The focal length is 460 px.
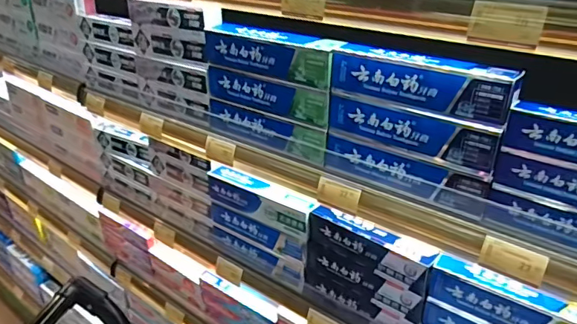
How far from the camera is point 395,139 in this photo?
1.880 ft

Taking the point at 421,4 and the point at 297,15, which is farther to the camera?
the point at 297,15

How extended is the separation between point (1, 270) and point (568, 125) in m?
2.348

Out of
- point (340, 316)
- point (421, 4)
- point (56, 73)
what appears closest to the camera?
point (421, 4)

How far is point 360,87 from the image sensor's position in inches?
22.97

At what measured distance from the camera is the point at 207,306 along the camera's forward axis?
1032mm

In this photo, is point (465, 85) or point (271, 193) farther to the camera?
point (271, 193)

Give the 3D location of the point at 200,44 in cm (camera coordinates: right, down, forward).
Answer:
(-14.3, -19.2, 74.6)

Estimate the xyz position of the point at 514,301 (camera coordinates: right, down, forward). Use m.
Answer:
(0.274, 0.169, 0.555)

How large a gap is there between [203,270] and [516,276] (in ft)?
2.148

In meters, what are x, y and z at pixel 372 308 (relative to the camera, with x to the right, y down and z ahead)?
(0.129, 0.223, 0.699)

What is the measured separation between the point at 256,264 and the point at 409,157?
1.312 feet

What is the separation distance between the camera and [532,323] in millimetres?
546

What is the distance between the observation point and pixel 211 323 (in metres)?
1.039

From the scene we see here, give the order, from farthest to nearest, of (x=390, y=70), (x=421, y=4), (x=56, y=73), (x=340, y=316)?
(x=56, y=73) → (x=340, y=316) → (x=390, y=70) → (x=421, y=4)

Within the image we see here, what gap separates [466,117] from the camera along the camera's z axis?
0.506 meters

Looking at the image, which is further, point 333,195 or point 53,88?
point 53,88

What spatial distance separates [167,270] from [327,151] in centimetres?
64.5

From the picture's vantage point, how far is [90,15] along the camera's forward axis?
0.982 m

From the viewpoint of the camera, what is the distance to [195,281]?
3.311ft

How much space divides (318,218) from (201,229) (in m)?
0.321

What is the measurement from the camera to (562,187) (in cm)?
47.2

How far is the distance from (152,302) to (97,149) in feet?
1.393
